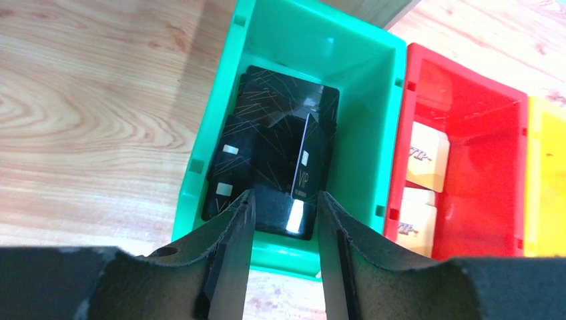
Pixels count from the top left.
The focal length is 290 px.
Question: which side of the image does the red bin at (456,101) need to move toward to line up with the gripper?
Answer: left

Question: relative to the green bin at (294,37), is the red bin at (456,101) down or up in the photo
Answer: down

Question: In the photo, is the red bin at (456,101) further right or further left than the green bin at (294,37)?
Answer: right

